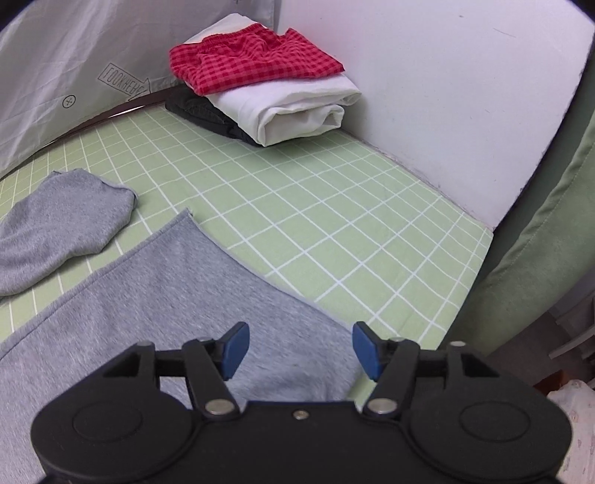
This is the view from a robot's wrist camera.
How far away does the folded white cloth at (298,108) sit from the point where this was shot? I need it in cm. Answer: 34.4
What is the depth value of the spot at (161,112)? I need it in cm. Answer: 46.6
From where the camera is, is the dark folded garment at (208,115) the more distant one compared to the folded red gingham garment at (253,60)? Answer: Yep.
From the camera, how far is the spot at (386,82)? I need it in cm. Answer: 39.3
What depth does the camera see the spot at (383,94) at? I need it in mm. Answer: 411
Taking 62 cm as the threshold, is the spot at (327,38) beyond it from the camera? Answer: Nope.
